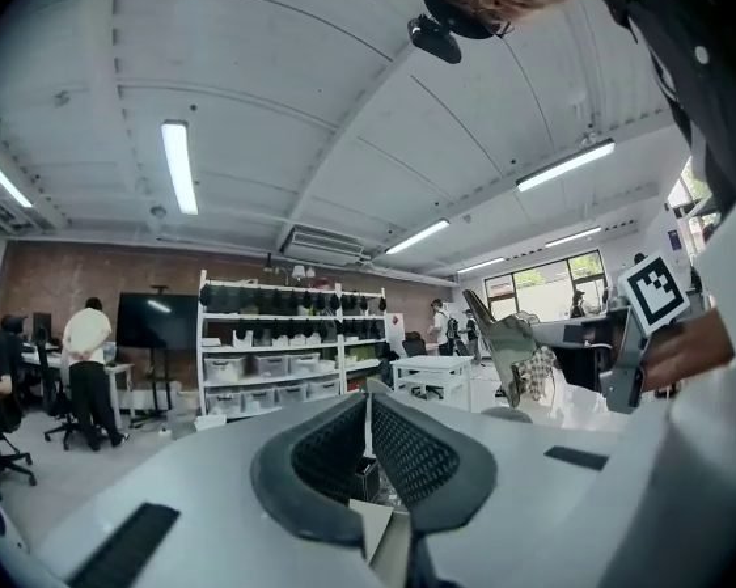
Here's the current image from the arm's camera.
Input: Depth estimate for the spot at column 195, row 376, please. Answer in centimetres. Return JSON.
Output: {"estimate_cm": 207.6}
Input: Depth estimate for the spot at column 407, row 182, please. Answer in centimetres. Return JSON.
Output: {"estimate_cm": 219.2}
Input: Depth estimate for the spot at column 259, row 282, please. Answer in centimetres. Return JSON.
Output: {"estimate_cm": 272.8}
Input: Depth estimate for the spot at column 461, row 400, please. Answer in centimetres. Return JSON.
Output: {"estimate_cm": 258.8}
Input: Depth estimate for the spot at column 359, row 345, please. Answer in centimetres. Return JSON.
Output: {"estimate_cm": 340.2}
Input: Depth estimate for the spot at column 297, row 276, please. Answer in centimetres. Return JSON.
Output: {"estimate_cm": 283.4}
